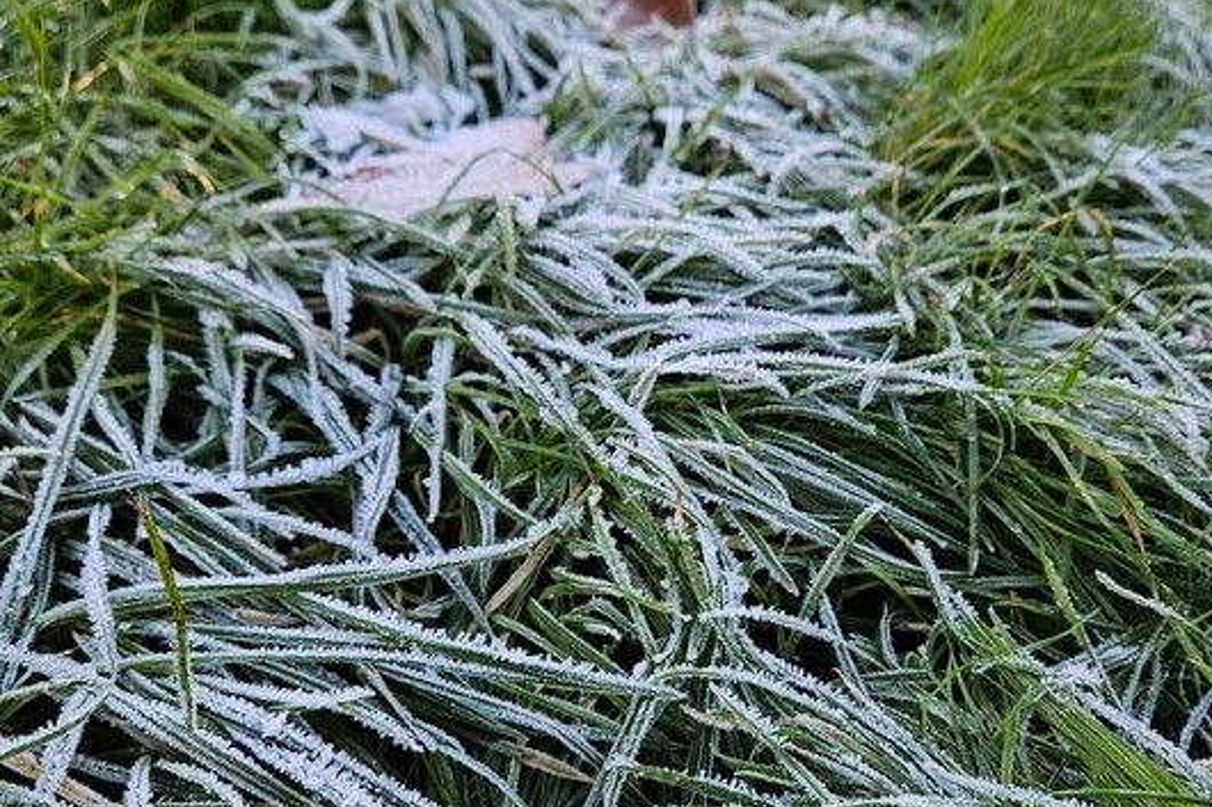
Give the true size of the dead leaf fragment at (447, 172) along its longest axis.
Probably 10.0 centimetres.
